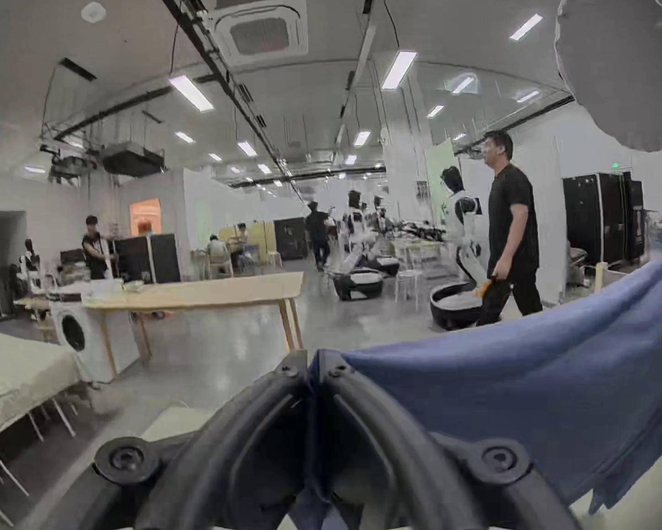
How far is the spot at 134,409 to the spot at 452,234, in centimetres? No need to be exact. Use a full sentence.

As the crow flies, the spot at 134,409 to the spot at 452,234 is 286 cm.

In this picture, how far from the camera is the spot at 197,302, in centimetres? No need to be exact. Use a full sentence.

The range from the camera to the spot at 197,302 is 152 cm.

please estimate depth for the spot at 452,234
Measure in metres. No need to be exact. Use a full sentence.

From the viewpoint of this photo, the spot at 452,234 is 2.10 m away.

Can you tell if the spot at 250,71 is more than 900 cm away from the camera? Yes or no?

no

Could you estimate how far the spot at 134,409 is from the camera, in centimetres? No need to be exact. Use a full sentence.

The depth of the spot at 134,409 is 133 cm.

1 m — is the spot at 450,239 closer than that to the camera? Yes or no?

no

